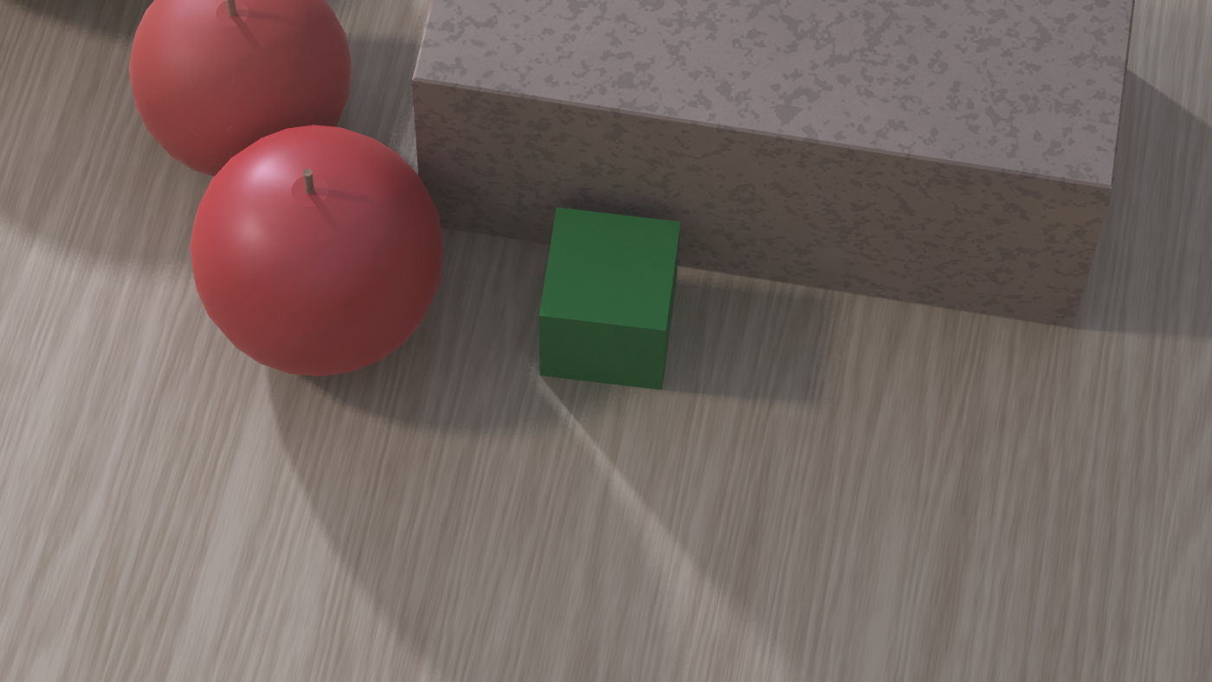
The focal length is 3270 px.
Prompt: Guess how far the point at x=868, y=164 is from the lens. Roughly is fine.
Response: about 95 centimeters

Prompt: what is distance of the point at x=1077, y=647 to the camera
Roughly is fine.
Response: about 96 centimeters

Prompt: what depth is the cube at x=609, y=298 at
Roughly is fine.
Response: about 97 centimeters

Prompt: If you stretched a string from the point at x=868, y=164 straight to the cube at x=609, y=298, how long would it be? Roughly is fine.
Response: about 9 centimeters

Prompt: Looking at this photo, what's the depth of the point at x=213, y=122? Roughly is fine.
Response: about 99 centimeters

